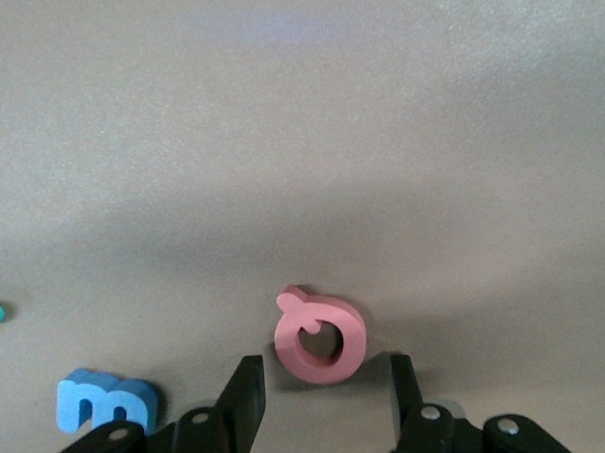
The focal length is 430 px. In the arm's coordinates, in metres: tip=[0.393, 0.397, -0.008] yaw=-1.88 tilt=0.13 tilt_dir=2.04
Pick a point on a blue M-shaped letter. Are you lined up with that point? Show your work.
Blue M-shaped letter: at (89, 394)
Where the gripper would land: (326, 374)
Offset right in the image ≈ -0.090 m
Offset up in the image ≈ -0.006 m
Image right, in the arm's axes = (cos(yaw), sin(yaw)) = (cos(-1.88), sin(-1.88)) = (-0.304, -0.953)
Image up, in the arm's axes = (-sin(yaw), cos(yaw)) = (0.953, -0.304)
Move = offset right * image right + offset up * image up = -0.090 * (-0.304, -0.953) + (-0.006) * (0.953, -0.304) = (0.022, 0.088) m
Goal = tip + move = (0.393, 0.397) + (0.022, 0.088) = (0.415, 0.485) m
Length of the move = sqrt(0.022^2 + 0.088^2) = 0.091 m
Lined up (within 0.02 m)? 0.091 >= 0.02, so no
